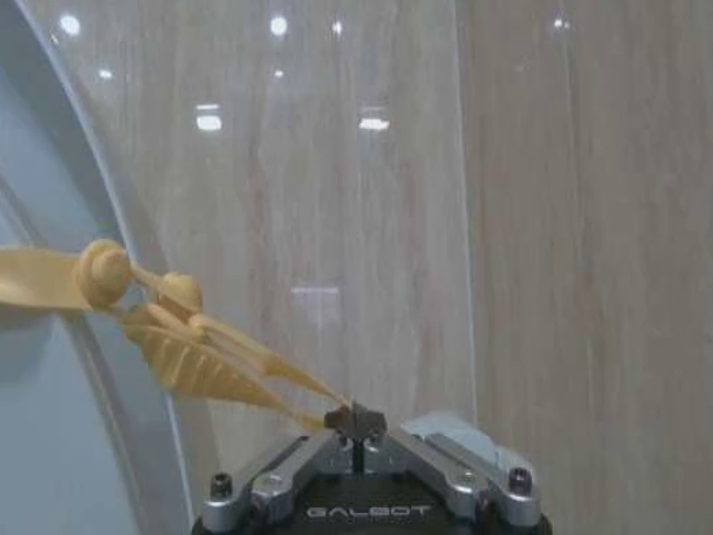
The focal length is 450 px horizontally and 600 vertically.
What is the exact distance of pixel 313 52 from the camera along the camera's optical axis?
690 mm

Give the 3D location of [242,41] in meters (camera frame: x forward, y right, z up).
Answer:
(0.672, -0.175, 0.256)

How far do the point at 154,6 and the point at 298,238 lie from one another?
337 mm

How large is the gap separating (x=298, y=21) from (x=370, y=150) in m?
0.188

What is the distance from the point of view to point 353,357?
65.9 centimetres

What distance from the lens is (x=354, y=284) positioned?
66.8cm

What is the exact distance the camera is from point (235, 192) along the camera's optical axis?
653 millimetres

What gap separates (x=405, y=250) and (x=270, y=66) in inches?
11.51

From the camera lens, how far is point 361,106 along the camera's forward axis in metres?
0.691

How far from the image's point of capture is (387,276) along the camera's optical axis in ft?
2.215

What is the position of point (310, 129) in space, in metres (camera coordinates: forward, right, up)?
(0.676, -0.071, 0.157)

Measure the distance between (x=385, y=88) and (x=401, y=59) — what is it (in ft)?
0.145

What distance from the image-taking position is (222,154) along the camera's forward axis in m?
0.655

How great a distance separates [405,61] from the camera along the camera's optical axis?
70.9 centimetres

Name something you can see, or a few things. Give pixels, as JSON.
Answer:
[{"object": "yellow tag", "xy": [191, 353]}]
